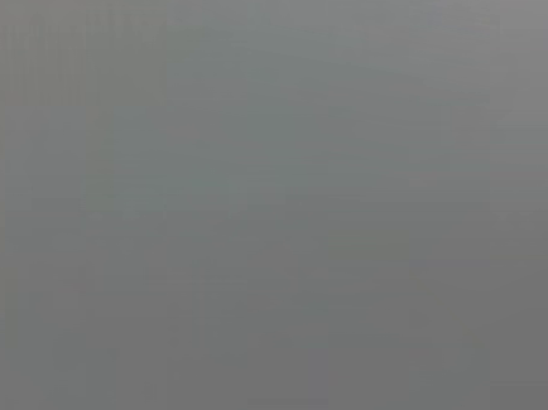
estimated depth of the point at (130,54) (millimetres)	323
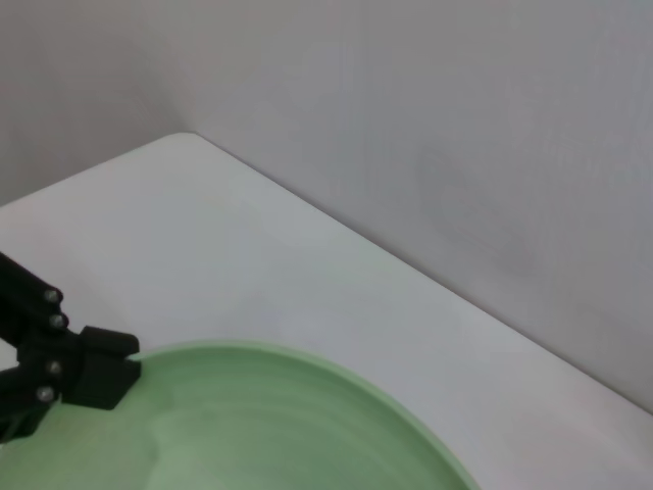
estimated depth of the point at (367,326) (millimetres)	499
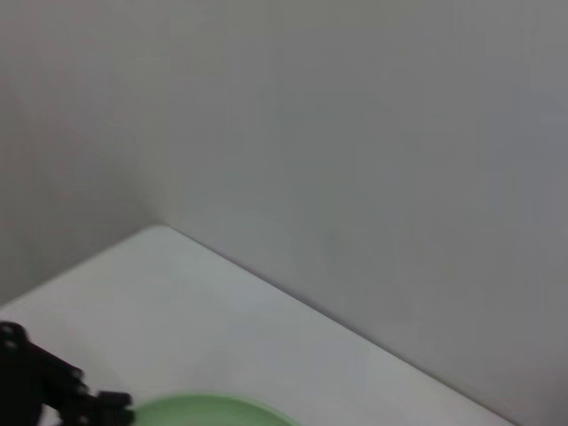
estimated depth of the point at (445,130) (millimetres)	409
